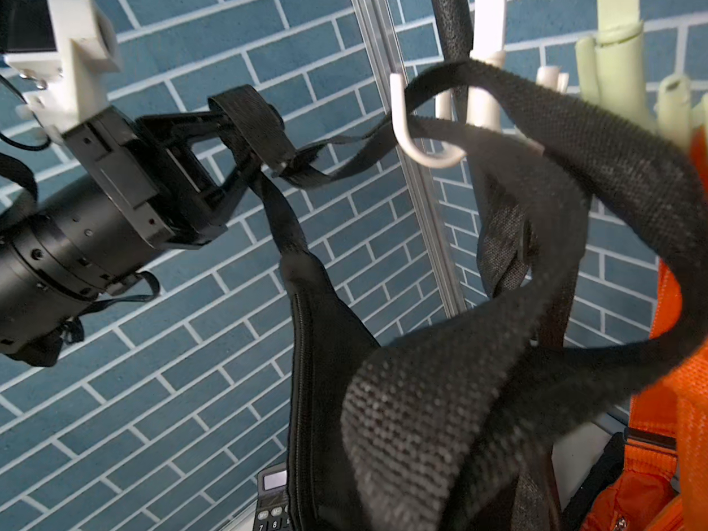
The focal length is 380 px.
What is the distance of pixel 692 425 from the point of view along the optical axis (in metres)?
0.117

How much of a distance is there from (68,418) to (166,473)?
0.152 m

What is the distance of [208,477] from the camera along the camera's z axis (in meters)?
0.620

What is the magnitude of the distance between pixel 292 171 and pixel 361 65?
1.235ft

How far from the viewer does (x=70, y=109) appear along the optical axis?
205mm

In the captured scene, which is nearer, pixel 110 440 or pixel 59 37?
pixel 59 37

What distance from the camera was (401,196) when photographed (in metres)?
0.633

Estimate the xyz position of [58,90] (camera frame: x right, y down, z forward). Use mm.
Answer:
(-135, -76, 204)

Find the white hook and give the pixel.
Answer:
(398, 118)

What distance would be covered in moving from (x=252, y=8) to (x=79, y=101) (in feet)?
1.103

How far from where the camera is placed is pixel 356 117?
0.564 meters

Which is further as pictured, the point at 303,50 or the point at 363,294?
the point at 363,294

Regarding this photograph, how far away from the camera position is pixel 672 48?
253 millimetres

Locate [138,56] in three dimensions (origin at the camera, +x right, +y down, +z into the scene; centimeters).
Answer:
(-21.8, -20.2, 44.4)

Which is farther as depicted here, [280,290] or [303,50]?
[280,290]

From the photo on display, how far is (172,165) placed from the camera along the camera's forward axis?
0.737 ft

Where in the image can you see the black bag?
[451,394]

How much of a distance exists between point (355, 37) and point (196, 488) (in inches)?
26.01

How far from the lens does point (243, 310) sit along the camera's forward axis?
57.1 centimetres
